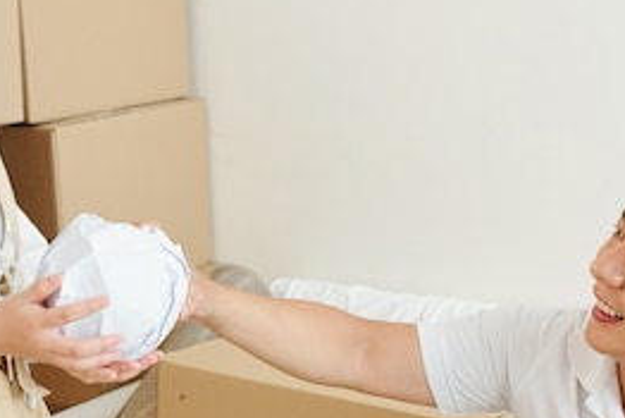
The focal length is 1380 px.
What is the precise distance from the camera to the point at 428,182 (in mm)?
2593

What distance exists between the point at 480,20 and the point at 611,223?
0.43m

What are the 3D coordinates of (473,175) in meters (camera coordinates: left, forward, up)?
(-0.29, 2.53, 0.06)

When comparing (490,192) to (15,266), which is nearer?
(15,266)

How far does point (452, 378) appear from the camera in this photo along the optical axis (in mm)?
1762

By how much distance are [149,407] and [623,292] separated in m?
1.08

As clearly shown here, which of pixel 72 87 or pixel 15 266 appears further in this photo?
pixel 72 87

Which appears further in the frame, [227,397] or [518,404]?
[227,397]

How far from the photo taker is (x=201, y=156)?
286 centimetres

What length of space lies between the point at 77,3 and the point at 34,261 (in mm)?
1119

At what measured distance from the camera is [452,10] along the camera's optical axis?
251cm

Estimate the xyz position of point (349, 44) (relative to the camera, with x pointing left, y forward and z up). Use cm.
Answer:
(-7, 266, 31)

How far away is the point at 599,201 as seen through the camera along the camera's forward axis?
239 centimetres

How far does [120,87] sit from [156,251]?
1.30 metres

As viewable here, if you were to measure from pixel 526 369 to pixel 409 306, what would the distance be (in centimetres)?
81

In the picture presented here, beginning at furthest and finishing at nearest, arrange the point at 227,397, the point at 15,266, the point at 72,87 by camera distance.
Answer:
the point at 72,87, the point at 227,397, the point at 15,266

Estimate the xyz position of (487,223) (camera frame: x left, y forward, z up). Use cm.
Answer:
(-32, 253, -3)

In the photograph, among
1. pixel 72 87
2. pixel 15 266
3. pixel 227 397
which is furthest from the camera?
pixel 72 87

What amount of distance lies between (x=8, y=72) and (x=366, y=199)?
719 mm

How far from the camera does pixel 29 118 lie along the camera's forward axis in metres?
2.50

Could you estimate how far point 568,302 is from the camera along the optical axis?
8.07 ft

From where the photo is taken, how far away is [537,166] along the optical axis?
2.45 m

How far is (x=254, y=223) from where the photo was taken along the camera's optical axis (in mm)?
2873
